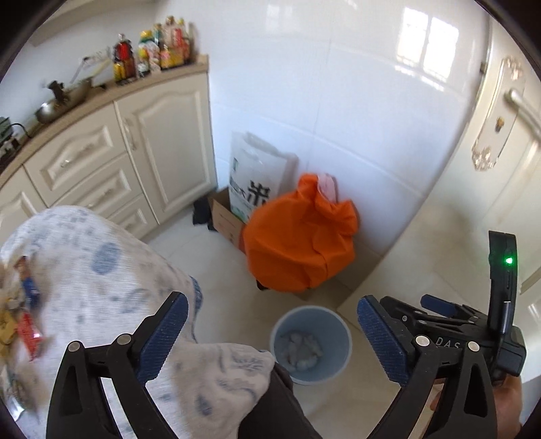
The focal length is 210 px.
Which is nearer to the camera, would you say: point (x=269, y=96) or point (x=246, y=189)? Point (x=269, y=96) is the nearer one.
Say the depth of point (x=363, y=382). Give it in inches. 25.9 inches from the camera.
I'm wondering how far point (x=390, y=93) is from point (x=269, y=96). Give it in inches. Close to 15.1 inches.
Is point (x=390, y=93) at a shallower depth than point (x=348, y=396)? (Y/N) Y.
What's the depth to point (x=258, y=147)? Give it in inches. Point (x=258, y=147) sits about 26.5 inches away.
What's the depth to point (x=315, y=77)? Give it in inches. 17.6 inches, roughly.
